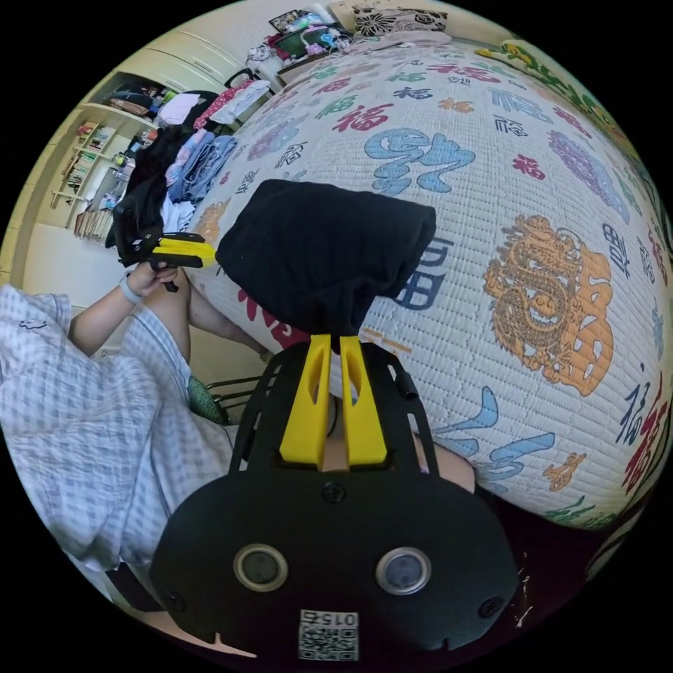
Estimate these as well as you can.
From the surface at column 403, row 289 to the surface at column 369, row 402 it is 13.0 cm.
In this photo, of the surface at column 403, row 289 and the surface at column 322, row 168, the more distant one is the surface at column 322, row 168.
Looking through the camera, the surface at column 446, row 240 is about 15.6 cm away.
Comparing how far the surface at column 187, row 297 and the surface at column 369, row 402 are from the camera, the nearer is the surface at column 369, row 402.
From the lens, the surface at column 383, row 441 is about 6.3 cm away.
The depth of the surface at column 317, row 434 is 6.5 cm.
